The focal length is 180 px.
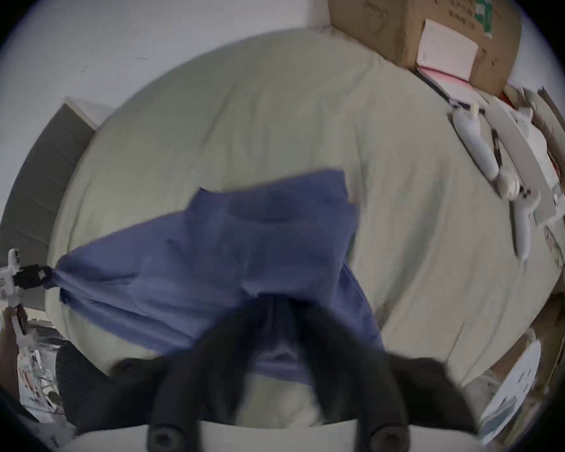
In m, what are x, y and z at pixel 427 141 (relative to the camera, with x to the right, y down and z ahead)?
(0.204, -0.117, 0.187)

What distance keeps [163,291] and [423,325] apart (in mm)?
280

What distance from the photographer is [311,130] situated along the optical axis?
0.219m

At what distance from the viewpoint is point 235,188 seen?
0.204 m

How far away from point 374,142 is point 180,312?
30.7 centimetres

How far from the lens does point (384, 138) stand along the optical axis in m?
0.198

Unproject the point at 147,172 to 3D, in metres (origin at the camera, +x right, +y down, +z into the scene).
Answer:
(-0.239, -0.095, 0.257)

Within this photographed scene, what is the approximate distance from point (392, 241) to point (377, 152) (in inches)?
4.34

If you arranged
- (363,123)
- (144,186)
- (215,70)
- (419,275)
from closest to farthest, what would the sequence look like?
(419,275) < (363,123) < (144,186) < (215,70)

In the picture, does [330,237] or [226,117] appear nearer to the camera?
[330,237]

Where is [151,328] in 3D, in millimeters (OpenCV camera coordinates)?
(-169, 134, 174)

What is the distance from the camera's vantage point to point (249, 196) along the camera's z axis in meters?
0.198

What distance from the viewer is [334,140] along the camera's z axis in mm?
208

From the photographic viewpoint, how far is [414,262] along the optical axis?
0.147m

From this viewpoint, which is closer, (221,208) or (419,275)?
(419,275)

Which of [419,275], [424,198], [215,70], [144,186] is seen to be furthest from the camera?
[215,70]

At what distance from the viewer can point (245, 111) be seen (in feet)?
0.844

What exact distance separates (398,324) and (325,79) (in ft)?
1.269

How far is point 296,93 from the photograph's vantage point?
0.839 ft

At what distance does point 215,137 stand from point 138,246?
19.8cm

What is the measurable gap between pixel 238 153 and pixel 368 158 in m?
0.163

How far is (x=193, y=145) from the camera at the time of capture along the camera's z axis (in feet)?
0.824

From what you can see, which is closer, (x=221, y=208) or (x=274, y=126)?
(x=221, y=208)
